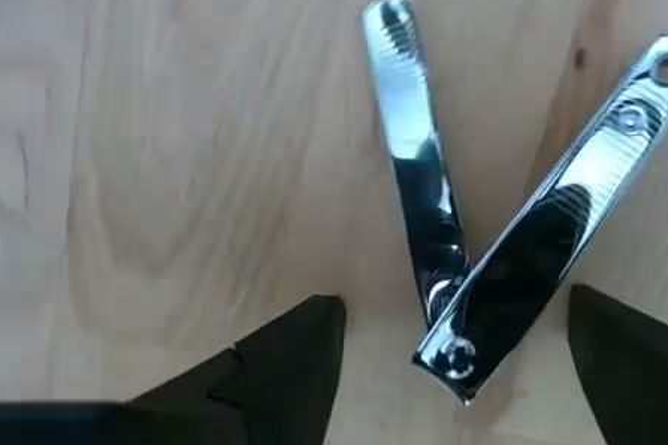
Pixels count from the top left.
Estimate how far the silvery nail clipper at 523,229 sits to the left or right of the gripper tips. The arm's lateral step to align the jaws with the silvery nail clipper at 523,229 is 1.2 centimetres right.
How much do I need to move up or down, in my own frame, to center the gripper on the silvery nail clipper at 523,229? Viewed through the wrist-mounted camera, the silvery nail clipper at 523,229 is displaced vertically from the gripper's boresight by 2.2 centimetres up.
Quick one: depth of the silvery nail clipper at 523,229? The distance from the camera to the silvery nail clipper at 523,229 is 9.2 centimetres.
